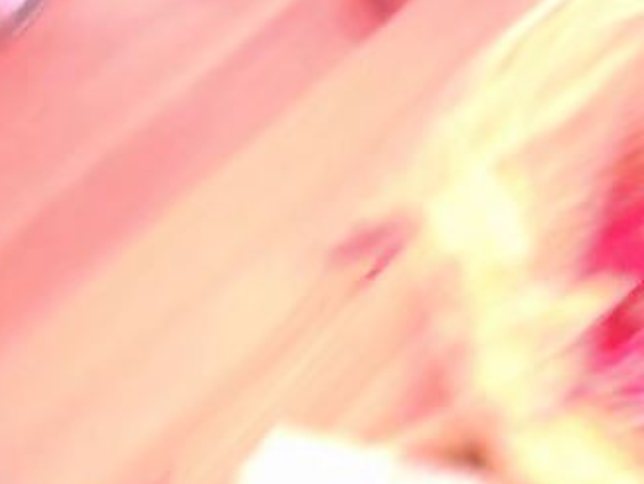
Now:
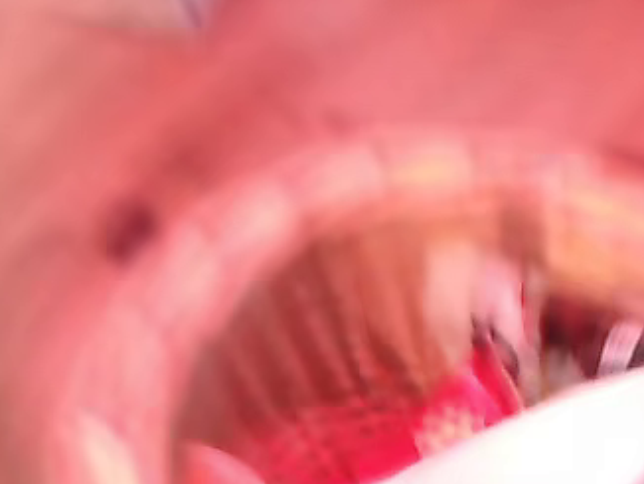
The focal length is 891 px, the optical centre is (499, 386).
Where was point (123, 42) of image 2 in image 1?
out of view
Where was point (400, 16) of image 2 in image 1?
out of view
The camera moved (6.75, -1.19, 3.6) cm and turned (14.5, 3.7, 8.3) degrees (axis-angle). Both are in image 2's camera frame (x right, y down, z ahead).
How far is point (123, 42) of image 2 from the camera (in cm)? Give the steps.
Same point in image 1: out of view, so can't triangulate
Estimated depth ≈ 49.6 cm
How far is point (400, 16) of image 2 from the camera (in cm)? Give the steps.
Same point in image 1: out of view, so can't triangulate
Estimated depth ≈ 51.9 cm
